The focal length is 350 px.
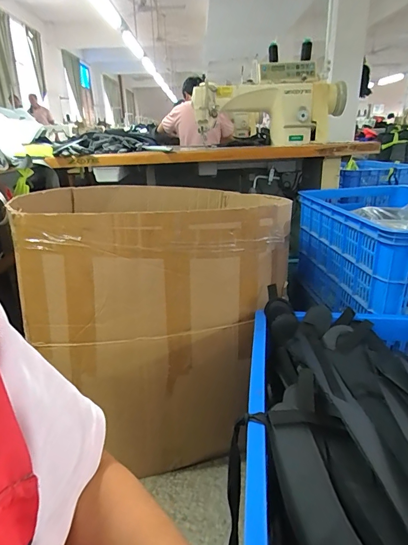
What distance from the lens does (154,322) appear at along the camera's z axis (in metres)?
0.735

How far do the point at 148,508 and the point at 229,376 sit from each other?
53.2 centimetres

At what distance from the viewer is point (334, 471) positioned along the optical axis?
49.4cm

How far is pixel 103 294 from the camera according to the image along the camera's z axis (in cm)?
70.0

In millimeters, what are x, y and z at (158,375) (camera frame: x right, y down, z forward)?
(-99, 225, 760)

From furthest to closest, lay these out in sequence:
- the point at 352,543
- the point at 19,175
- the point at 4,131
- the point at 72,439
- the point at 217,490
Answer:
the point at 4,131 → the point at 19,175 → the point at 217,490 → the point at 352,543 → the point at 72,439

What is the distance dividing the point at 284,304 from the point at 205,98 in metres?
0.903

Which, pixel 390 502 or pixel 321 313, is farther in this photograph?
pixel 321 313

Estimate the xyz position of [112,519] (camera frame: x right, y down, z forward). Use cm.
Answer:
(-7.3, 19.5, 27.7)

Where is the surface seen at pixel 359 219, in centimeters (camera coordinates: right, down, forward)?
(37.9, -12.8, 84.9)

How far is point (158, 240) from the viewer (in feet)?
2.240

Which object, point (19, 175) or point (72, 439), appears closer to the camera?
point (72, 439)

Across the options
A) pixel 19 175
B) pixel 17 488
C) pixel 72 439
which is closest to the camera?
pixel 17 488

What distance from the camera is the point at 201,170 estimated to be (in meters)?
1.325

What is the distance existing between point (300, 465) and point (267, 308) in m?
0.344

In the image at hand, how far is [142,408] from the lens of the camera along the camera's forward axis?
2.457ft

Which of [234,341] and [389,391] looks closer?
[389,391]

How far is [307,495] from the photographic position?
0.473 metres

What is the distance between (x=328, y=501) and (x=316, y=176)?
4.039 ft

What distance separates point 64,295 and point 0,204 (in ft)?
1.062

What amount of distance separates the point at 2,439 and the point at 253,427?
376mm

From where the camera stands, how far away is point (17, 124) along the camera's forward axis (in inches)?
60.69

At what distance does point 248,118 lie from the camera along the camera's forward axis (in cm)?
269.0
